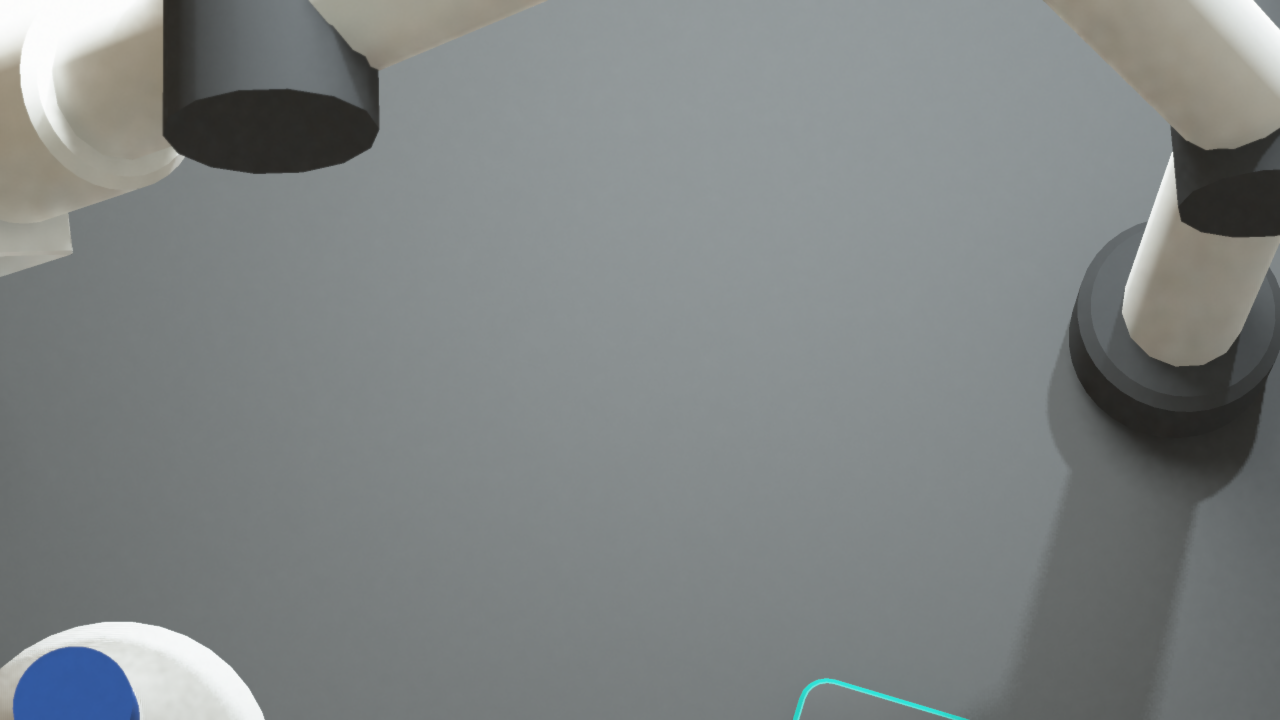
estimated depth of the surface at (x=41, y=634): 1.29 m
3D dist the surface at (x=145, y=615) to the surface at (x=63, y=434): 0.07 m
estimated depth of the surface at (x=250, y=672): 1.29 m
viewer distance to the surface at (x=816, y=447): 1.32 m
range to the surface at (x=1168, y=349): 1.28 m
the surface at (x=145, y=615) distance from viewpoint: 1.29 m
the surface at (x=63, y=434) distance from viewpoint: 1.32 m
